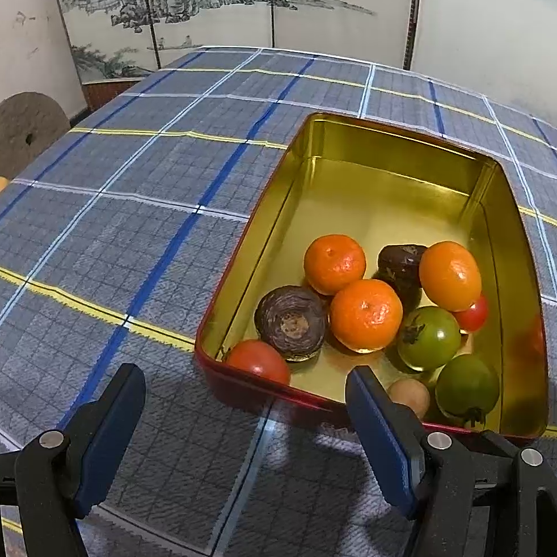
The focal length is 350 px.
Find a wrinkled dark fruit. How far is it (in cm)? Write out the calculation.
Location: (291, 316)
Edge pixels: (264, 295), (321, 344)
Size in the image = sqrt((321 - 264)^2 + (344 - 295)^2) = 75 px
Physical size ≈ 3.9 cm
Distance = focal length * physical size / size in the image = 350 * 3.9 / 75 = 18.2 cm
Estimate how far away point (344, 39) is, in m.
0.806
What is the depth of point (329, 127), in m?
0.274
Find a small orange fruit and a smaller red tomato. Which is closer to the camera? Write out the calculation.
Small orange fruit: at (334, 260), depth ≈ 19.5 cm
Smaller red tomato: at (253, 354), depth ≈ 16.2 cm
Comparison: 16.2 < 19.5
Closer: smaller red tomato
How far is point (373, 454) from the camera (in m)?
0.083
